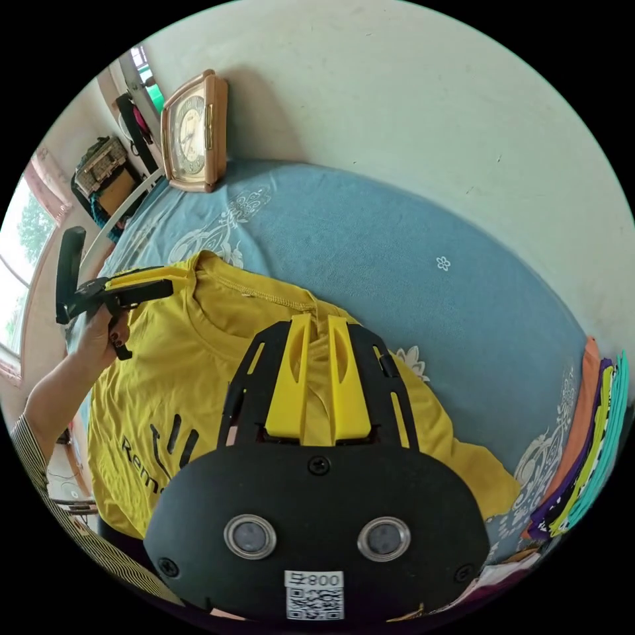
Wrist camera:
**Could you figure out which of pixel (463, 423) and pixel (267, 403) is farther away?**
pixel (463, 423)

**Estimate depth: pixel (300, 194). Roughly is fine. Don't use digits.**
three hundred two millimetres

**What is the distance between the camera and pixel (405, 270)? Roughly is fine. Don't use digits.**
two hundred twenty-seven millimetres

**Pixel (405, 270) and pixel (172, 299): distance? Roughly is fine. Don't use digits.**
three hundred seventy-four millimetres

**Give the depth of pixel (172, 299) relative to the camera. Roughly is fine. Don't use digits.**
two hundred sixty-one millimetres

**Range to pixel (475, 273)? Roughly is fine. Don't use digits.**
two hundred eleven millimetres

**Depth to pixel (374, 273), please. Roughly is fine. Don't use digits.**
two hundred thirty-two millimetres

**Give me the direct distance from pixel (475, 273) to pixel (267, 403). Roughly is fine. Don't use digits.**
three hundred six millimetres

